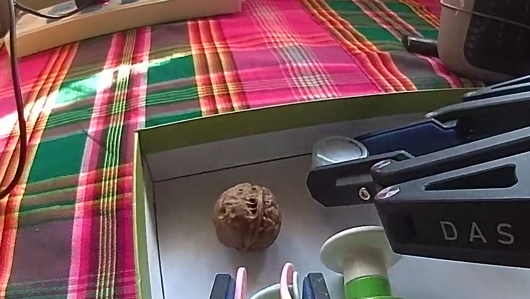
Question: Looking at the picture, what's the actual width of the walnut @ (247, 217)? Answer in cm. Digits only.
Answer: 2.8

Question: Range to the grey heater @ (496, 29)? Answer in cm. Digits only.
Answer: 22.2

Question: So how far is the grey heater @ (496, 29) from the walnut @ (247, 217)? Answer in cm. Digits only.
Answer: 24.8

